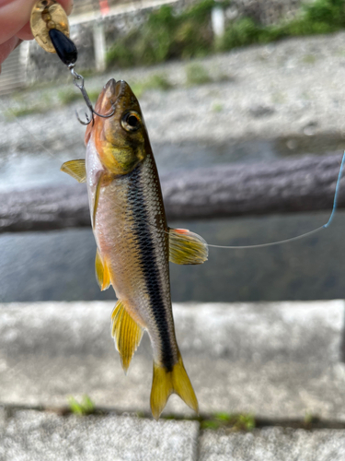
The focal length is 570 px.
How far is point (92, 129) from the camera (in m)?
0.25
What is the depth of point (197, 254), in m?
0.26
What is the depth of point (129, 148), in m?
0.25
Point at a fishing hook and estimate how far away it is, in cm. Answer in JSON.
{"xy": [86, 98], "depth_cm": 22.7}
